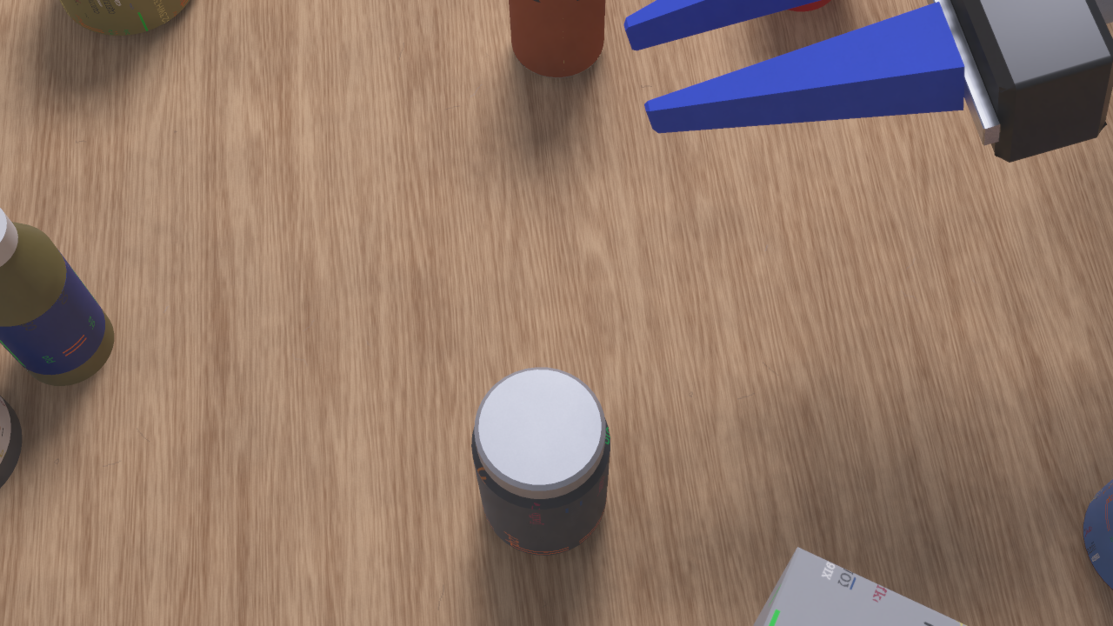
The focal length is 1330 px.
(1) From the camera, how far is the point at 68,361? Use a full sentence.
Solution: The camera is separated from the point at 68,361 by 65.5 cm.
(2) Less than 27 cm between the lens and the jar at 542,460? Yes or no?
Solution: No.
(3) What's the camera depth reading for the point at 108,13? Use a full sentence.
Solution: The depth of the point at 108,13 is 74.5 cm.
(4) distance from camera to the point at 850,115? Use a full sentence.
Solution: The point at 850,115 lies at roughly 48.5 cm from the camera.
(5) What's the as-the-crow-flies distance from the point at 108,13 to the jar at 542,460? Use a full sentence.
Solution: The point at 108,13 and the jar at 542,460 sit about 38.8 cm from each other.
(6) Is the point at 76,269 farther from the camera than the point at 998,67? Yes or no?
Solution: Yes.
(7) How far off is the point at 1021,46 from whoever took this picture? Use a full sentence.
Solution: Relative to the camera, the point at 1021,46 sits at a depth of 43.9 cm.
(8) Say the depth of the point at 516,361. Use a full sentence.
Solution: The distance from the camera to the point at 516,361 is 67.9 cm.
